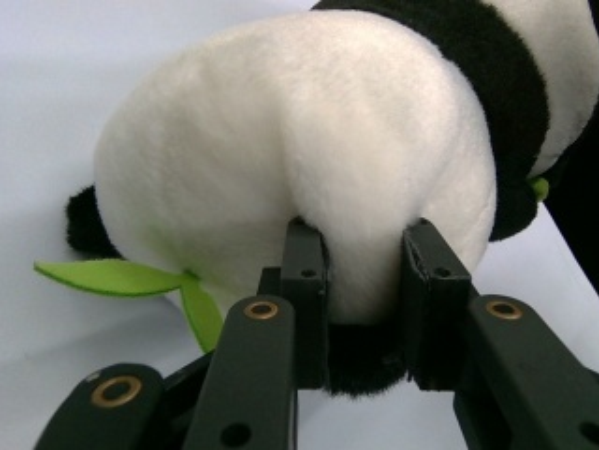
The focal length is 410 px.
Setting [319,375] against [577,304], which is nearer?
[319,375]

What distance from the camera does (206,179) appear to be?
0.101 meters

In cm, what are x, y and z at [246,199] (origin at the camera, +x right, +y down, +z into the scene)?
(-1.3, -0.6, 10.0)

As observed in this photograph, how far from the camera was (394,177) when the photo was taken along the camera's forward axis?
89 mm

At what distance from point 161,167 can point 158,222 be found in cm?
1.9

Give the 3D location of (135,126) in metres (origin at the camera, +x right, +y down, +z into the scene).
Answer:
(-0.042, -0.025, 0.107)

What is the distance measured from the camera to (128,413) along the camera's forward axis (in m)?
0.053

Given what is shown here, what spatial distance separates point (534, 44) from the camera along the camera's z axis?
13.5 centimetres

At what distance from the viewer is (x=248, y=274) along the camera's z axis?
0.118 meters

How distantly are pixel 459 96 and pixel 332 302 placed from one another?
0.243 ft

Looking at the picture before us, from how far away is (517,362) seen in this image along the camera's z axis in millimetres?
57

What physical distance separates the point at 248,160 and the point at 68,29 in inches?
6.03

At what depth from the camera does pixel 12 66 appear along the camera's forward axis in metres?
0.168

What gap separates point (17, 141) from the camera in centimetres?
15.8

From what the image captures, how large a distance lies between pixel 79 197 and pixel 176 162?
8.2 centimetres

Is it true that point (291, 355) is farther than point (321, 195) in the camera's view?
No

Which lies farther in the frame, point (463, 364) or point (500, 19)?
point (500, 19)

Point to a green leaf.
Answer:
(113, 278)
